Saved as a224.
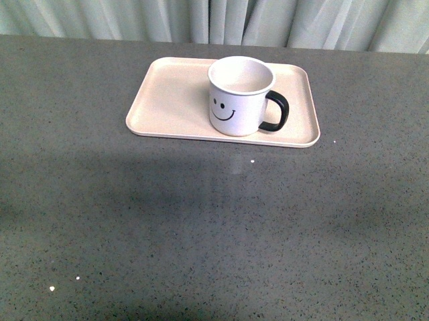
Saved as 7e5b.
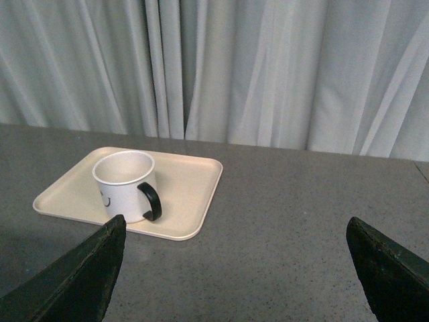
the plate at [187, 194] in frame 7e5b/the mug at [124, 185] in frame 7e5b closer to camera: mug
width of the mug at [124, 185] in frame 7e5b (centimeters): 8.4
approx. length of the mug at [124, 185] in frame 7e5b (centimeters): 11.9
